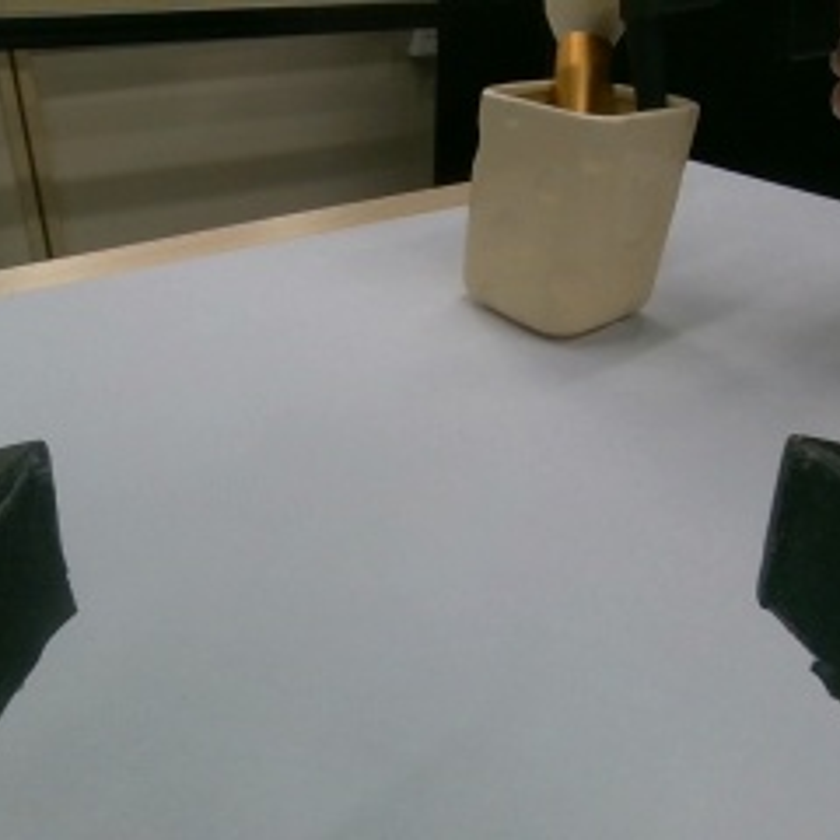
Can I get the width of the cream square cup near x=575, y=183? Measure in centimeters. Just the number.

9.8

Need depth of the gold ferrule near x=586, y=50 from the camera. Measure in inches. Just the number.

14.6

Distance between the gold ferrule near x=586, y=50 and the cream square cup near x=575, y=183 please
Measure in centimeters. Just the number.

8.7

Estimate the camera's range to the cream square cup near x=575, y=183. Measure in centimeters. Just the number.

33.5

